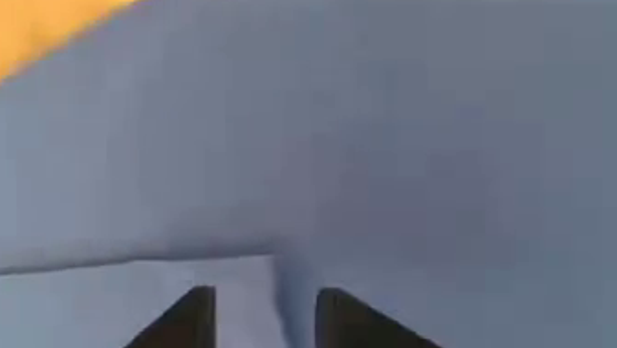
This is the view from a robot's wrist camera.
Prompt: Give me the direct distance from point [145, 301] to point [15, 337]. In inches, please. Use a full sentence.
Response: Point [15, 337] lies at a distance from point [145, 301] of about 1.5 inches.

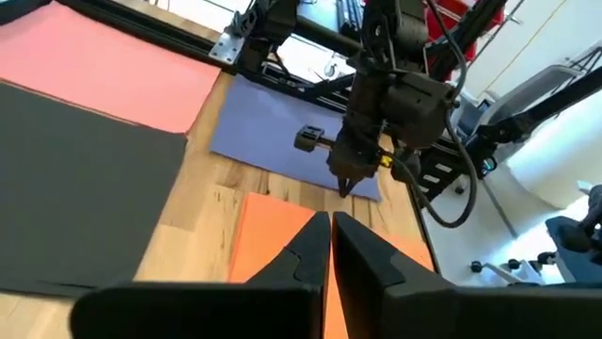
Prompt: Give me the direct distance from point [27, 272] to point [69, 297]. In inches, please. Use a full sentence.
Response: Point [69, 297] lies at a distance from point [27, 272] of about 1.7 inches.

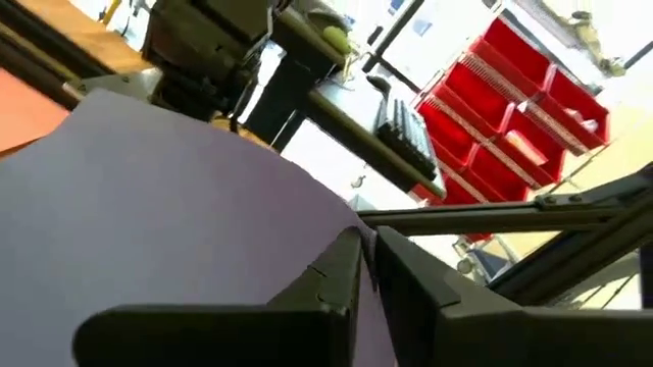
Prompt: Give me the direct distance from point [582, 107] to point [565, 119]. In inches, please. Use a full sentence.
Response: Point [565, 119] lies at a distance from point [582, 107] of about 7.2 inches.

